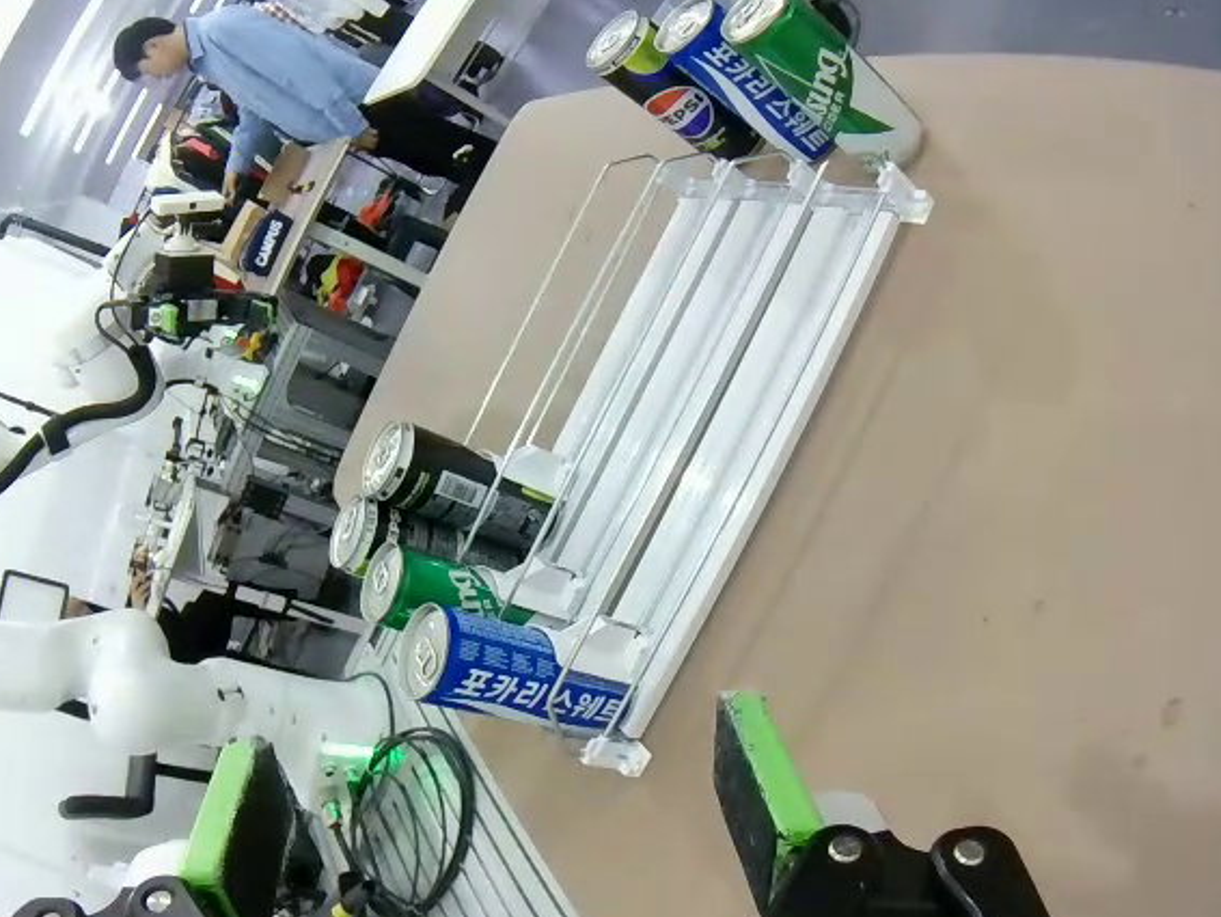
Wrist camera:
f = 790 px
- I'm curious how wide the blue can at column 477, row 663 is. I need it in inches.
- approx. 1.9 inches
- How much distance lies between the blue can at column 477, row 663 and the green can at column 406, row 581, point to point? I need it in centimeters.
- approx. 8.7 centimeters
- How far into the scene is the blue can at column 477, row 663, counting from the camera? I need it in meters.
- approx. 0.389 meters
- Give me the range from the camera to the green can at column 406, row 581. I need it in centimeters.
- approx. 45.2 centimeters
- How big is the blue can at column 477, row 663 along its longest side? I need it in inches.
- approx. 5.2 inches
